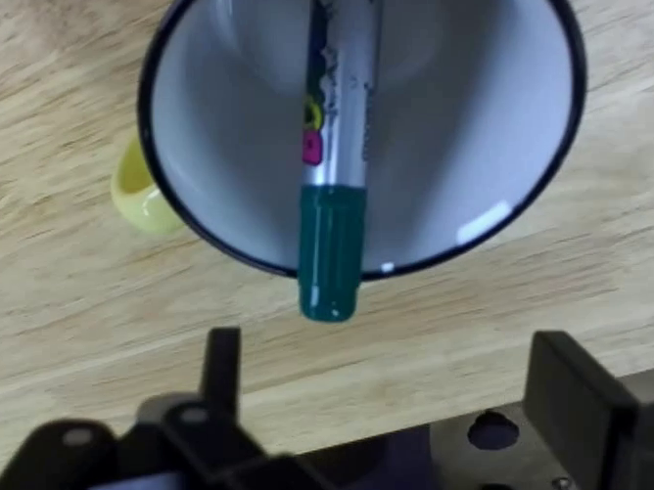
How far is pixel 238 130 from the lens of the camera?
0.594ft

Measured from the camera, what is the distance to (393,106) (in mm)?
210

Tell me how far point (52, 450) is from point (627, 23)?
0.221 metres

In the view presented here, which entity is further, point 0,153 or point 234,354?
point 0,153

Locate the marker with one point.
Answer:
[334,160]

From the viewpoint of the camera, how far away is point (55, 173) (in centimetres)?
27.1

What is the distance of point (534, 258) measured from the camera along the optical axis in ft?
1.045

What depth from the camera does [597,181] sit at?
290 millimetres

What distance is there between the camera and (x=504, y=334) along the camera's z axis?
355 mm

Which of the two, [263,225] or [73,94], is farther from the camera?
[73,94]

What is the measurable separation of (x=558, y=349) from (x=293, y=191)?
78mm

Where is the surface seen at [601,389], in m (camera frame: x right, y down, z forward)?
(0.050, 0.027, 0.137)

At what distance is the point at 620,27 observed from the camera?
24.5 cm

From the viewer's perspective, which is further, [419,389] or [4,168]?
[419,389]

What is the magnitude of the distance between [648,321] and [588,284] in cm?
4.4

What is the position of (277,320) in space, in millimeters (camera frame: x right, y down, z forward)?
(-24, 36, 340)

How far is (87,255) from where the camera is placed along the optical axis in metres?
0.303

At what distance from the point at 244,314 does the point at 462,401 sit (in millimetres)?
137
